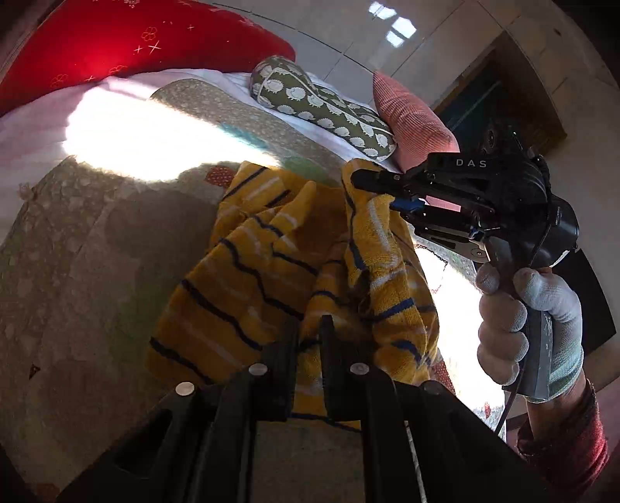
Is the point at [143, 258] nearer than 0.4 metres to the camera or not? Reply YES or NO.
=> YES.
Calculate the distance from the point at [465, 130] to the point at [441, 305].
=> Approximately 3.116 metres.
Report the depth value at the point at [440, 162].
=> Approximately 0.125 metres.
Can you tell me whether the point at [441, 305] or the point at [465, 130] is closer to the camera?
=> The point at [441, 305].
